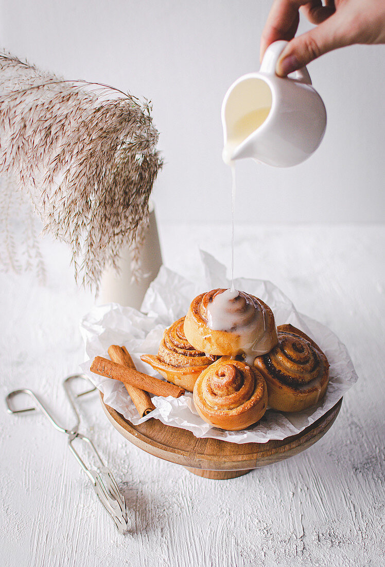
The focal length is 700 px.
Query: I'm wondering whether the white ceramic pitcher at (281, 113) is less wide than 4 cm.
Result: No
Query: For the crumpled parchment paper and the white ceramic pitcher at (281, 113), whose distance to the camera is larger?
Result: crumpled parchment paper
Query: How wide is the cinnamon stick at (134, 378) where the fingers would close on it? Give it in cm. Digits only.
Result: 1.4
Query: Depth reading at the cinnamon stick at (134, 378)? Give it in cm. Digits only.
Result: 67.7
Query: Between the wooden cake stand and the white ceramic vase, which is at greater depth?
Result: white ceramic vase
